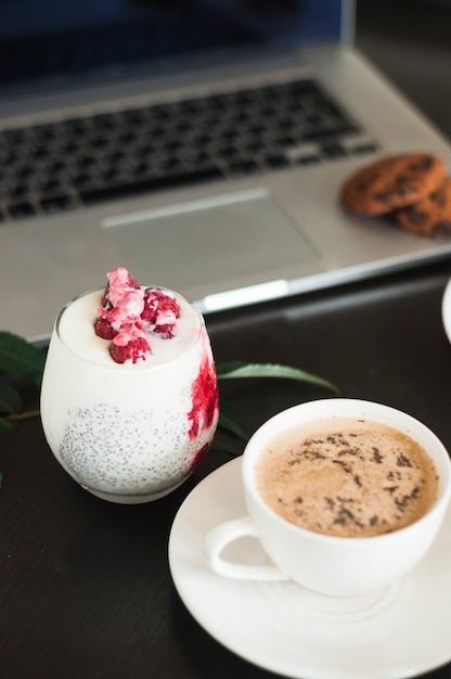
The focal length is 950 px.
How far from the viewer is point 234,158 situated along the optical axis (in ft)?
3.26

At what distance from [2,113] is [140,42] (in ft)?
0.59

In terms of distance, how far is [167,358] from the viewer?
563 millimetres

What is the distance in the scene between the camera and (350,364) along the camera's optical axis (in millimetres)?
766

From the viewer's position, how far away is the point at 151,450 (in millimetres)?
581

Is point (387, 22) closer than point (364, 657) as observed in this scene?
No

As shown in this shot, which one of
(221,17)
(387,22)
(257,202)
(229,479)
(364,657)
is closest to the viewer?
(364,657)

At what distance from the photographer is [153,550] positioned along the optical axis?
1.98ft

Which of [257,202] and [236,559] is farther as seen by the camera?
[257,202]

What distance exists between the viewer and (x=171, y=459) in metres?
0.59

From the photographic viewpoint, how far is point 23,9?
1043mm

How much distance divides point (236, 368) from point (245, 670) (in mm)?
244

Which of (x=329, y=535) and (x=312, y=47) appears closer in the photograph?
(x=329, y=535)

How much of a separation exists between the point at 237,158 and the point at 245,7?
234 mm

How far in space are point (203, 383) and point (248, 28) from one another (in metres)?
0.67

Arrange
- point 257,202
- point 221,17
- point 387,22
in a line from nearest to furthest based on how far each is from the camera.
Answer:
point 257,202 < point 221,17 < point 387,22

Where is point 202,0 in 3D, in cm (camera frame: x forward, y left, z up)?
(109, 3, 39)

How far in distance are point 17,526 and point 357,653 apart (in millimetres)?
244

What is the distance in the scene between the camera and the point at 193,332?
1.91 feet

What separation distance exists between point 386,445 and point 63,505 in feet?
0.73

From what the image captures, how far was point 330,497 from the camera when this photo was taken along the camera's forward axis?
1.73 ft

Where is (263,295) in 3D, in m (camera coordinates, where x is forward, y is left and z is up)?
(0.82, -0.03, 0.04)

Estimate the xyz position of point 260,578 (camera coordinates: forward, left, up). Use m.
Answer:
(0.54, -0.02, -0.13)
